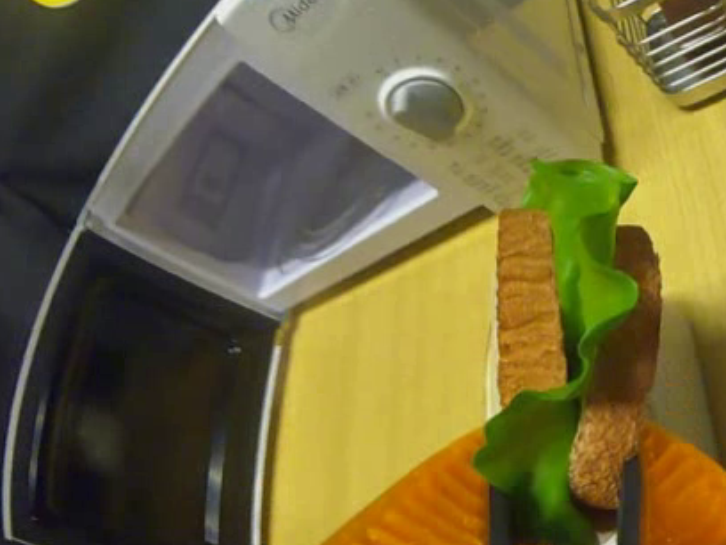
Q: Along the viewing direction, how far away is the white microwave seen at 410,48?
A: 10.2 inches
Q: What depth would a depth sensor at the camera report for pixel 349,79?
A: 11.2 inches
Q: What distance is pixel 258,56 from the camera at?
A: 11.0 inches
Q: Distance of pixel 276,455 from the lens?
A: 21.2 inches
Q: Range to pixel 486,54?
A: 10.2 inches
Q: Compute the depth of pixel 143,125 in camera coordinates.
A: 14.8 inches
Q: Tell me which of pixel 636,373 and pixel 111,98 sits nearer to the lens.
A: pixel 636,373
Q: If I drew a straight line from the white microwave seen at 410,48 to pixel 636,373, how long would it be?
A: 8.4 inches
